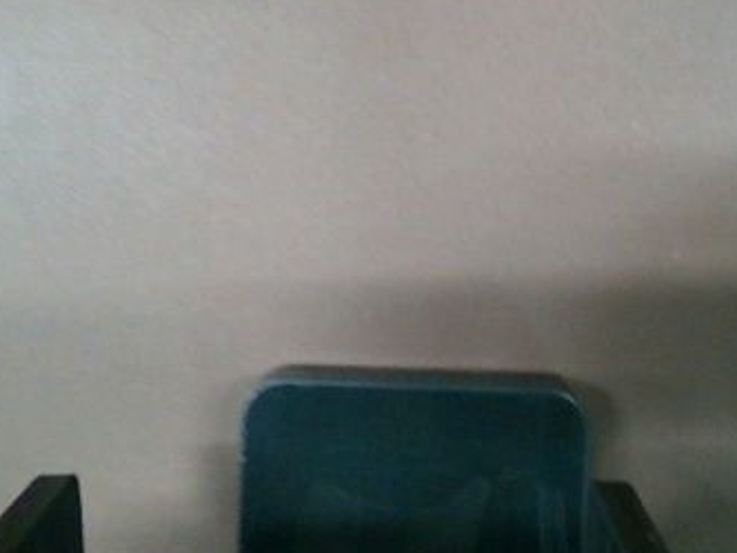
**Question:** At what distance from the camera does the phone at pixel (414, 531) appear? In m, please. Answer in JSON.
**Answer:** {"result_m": 0.188}

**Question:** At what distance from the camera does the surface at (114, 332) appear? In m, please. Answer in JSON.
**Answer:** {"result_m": 0.196}

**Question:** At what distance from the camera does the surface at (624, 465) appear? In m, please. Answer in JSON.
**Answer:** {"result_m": 0.190}

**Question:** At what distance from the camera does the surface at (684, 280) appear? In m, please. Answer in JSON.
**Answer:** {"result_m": 0.186}

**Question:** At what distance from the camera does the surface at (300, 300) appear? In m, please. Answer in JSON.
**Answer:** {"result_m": 0.193}

